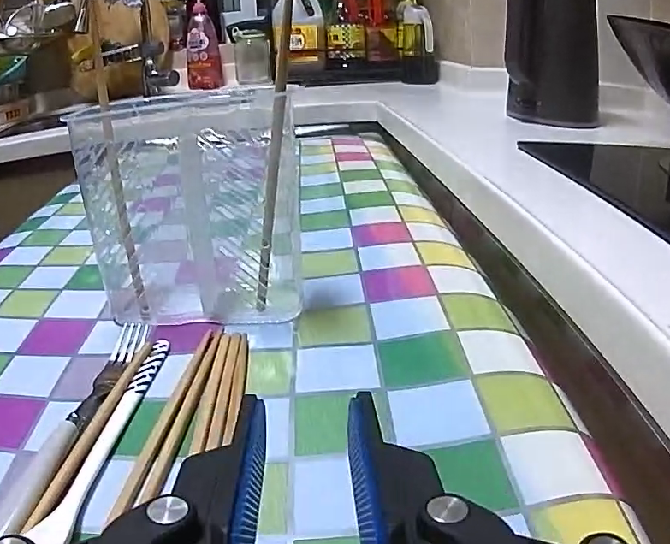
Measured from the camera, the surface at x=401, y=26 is 124 cm away.
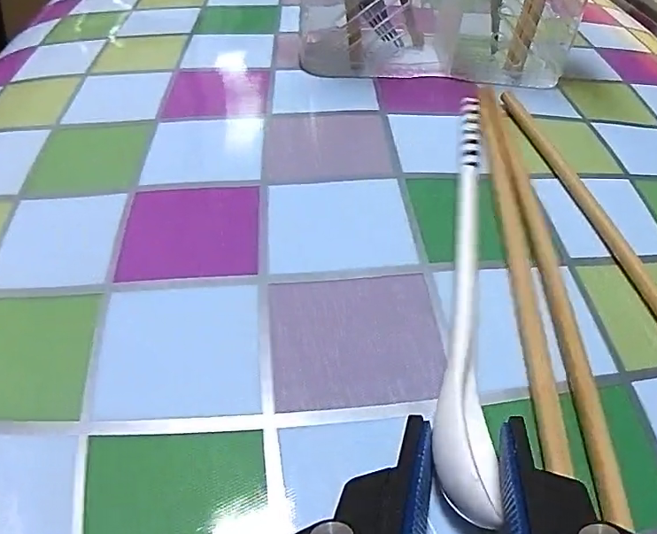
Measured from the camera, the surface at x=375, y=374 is 14 cm away.
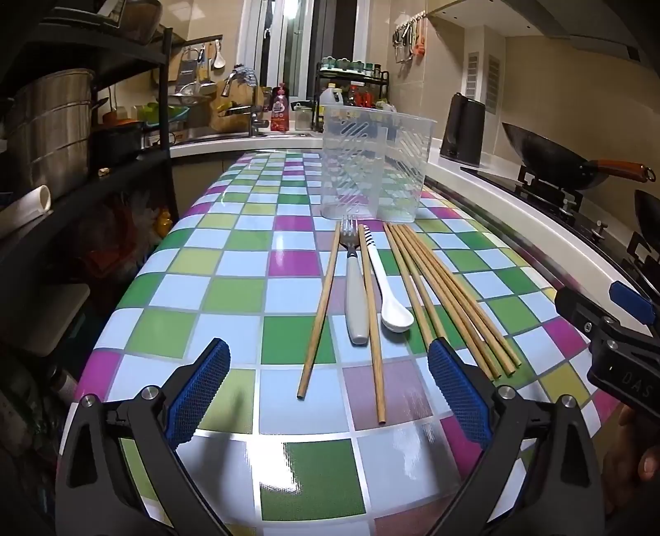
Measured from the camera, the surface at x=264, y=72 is 115 cm away.
